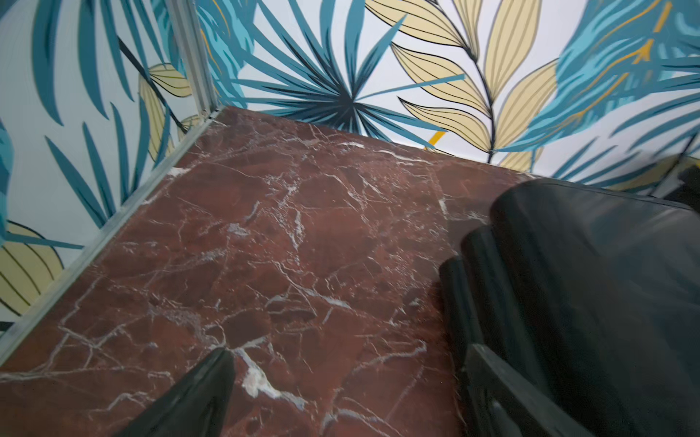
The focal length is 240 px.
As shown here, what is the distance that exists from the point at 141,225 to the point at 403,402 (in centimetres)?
38.2

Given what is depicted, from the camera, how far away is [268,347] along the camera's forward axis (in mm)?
266

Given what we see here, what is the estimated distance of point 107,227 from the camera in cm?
36.9

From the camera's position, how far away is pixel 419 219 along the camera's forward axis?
422 millimetres

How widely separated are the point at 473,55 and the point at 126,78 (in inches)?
22.64

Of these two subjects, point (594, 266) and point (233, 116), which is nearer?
point (594, 266)

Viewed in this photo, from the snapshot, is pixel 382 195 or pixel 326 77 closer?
pixel 382 195

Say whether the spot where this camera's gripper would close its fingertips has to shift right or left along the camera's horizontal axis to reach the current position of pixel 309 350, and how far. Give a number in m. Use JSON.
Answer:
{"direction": "left", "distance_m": 0.044}

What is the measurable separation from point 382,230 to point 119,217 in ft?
1.349

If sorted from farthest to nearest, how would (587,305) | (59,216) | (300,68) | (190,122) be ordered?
(190,122), (300,68), (59,216), (587,305)

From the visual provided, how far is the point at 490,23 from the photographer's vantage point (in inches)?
16.46

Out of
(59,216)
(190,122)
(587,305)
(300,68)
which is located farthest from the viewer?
(190,122)

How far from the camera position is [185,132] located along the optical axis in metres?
0.515

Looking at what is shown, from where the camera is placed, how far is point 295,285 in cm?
31.3

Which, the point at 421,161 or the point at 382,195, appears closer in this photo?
the point at 382,195

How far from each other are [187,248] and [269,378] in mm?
186

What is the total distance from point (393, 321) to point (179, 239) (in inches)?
11.67

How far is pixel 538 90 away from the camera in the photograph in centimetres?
48.3

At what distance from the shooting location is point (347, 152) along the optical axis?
50.2 centimetres

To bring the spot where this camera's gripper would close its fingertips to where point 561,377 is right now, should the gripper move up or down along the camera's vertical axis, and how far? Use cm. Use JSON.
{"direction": "down", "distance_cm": 5.1}

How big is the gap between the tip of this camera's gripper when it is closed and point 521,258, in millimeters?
179

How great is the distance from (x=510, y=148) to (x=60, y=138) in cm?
77.7

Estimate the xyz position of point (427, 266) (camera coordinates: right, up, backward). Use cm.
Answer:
(11.7, -6.9, -36.5)

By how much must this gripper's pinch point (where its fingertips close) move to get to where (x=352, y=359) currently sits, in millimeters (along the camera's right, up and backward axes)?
(3, -98, -178)

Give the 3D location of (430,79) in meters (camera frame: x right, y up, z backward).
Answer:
(0.159, 0.256, -0.484)

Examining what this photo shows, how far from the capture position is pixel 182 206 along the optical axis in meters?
0.355

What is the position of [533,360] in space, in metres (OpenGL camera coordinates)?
(0.141, -0.102, -0.186)
